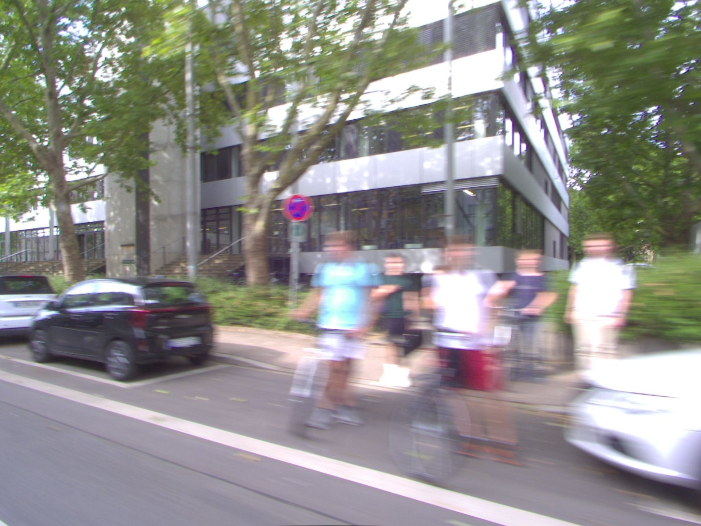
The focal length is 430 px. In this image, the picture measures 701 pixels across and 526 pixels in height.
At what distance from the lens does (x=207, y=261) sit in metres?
22.2

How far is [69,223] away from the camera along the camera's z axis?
1500 centimetres

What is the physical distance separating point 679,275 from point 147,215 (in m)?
24.7

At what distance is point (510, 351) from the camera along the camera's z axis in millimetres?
6295

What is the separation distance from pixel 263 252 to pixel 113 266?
19791 mm

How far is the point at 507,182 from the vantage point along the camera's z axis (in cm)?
2130

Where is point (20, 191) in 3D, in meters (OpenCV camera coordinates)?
(-11.41, -2.38, 14.35)

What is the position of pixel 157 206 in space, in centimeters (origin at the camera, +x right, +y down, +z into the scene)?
(-1115, -314, 2427)

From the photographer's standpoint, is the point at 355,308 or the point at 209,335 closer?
the point at 355,308

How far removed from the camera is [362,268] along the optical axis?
4.49 m

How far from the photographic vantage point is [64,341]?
265 inches

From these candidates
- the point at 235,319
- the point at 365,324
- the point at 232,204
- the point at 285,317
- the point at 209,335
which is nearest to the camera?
the point at 365,324

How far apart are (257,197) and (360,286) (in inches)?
291

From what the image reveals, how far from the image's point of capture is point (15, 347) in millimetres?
8467

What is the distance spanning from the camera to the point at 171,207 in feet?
79.8

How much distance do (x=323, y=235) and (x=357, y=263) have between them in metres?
21.2

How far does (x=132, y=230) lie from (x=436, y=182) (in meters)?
17.9

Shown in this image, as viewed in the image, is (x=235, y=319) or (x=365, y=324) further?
(x=235, y=319)

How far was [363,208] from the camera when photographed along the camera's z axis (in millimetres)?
29831

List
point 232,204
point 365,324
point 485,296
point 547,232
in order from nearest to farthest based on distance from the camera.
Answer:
point 485,296, point 365,324, point 232,204, point 547,232

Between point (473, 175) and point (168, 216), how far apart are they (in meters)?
16.6

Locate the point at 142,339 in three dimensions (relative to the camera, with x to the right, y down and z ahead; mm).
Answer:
(-2974, 1040, 5967)

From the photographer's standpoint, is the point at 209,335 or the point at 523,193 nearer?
the point at 209,335
